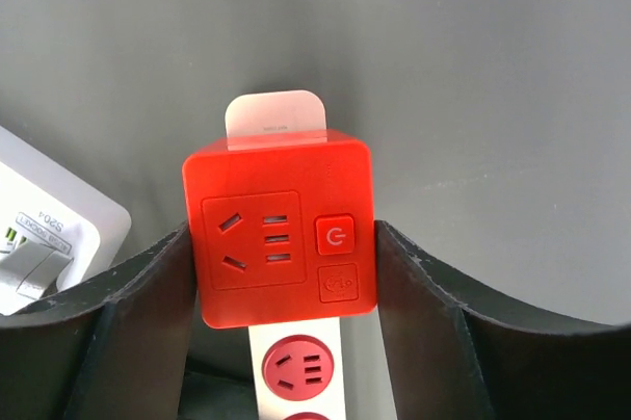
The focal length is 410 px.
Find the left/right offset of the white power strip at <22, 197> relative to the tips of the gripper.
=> From here, 0.143 m to the left.
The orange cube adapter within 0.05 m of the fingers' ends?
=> yes
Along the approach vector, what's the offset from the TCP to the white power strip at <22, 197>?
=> About 0.048 m along the axis.
